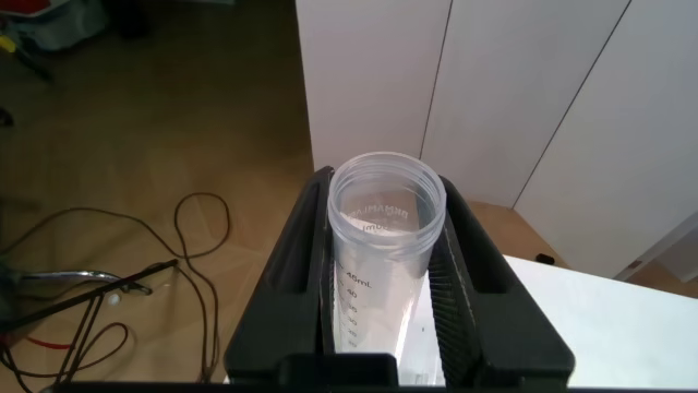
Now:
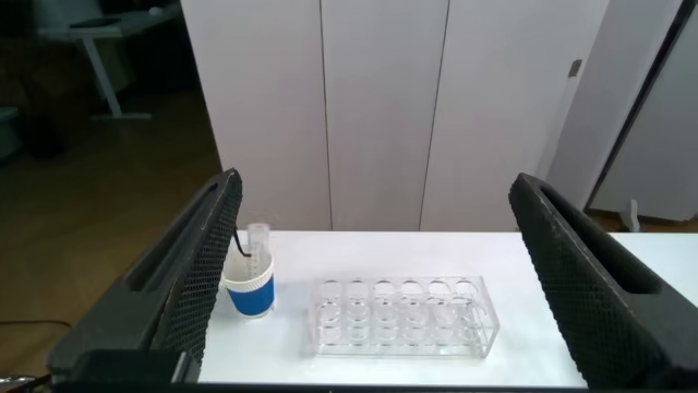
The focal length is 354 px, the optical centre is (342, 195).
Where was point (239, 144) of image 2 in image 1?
[330, 65]
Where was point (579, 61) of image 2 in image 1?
out of view
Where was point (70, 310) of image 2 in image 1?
[146, 209]
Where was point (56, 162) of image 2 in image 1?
[140, 45]
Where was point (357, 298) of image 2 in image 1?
out of view
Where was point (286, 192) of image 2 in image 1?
[374, 128]
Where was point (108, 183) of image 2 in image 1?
[187, 77]
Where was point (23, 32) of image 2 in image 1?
out of view
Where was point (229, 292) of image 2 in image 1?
hidden
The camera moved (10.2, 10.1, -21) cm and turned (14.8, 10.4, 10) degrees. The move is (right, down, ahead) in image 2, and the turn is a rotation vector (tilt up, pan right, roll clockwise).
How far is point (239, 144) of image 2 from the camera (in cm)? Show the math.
In image 1: (330, 65)
Lens distortion: small
Without the rotation = (330, 65) rotated by (-14.8, -10.4, -10) degrees = (253, 169)
Parallax in y = 169 - 144 = 25 px
Pixels from centre = 169 - 195 = -26 px
Depth = (focal length * move down - pixels from centre * move ahead) / parallax = (354 * 10.1 - (-26) * (-21)) / 25 = (3575.4 - 546) / 25 = 3029.4 / 25 = 121.2 cm
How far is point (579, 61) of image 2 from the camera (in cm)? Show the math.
In image 1: out of view, so can't triangulate
Estimated depth ~ 90.6 cm
